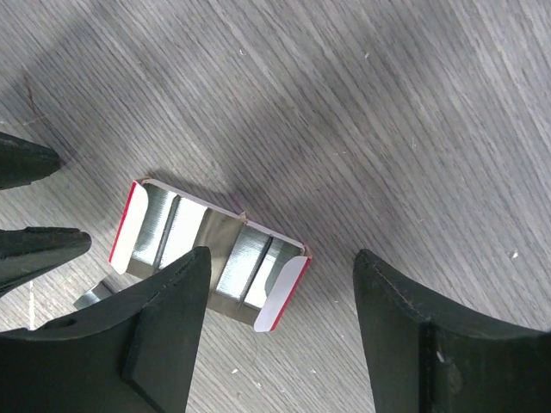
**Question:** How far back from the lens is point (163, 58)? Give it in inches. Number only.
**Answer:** 5.2

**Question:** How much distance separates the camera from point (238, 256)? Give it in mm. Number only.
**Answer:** 152

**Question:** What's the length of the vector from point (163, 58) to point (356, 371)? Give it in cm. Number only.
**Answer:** 15.2

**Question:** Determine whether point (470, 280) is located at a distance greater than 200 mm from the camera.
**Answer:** No

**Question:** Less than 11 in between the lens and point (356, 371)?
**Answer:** Yes

